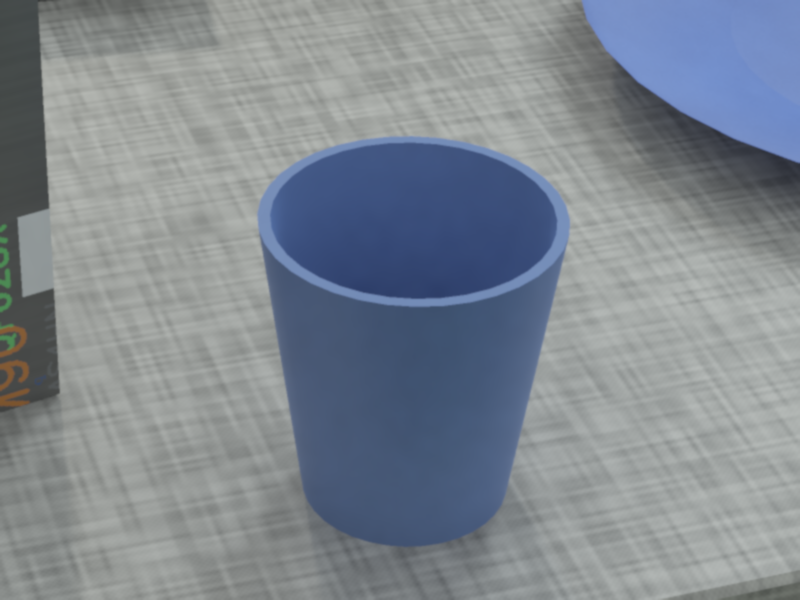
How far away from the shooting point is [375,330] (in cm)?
60.2

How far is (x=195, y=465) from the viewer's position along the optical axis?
674 mm

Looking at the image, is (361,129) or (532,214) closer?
(532,214)

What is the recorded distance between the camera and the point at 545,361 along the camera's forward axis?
715mm

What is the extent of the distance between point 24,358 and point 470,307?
14.1cm

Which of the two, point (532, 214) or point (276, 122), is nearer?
point (532, 214)

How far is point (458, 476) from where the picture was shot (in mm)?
637

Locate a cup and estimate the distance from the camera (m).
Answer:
(404, 368), 0.609 m

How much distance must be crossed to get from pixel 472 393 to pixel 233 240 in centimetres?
15.8

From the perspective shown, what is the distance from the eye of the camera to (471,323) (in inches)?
23.73

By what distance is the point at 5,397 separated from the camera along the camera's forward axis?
68.7 cm

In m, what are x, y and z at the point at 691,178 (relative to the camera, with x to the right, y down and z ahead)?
(0.086, -0.036, 0.793)

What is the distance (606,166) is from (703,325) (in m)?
0.084

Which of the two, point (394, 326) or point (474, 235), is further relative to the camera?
point (474, 235)

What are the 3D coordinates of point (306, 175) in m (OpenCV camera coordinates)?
(-0.023, -0.030, 0.644)

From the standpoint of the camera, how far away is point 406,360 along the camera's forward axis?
1.993 ft

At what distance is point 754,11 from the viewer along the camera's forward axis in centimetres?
87.1

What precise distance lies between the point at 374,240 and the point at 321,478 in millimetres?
62
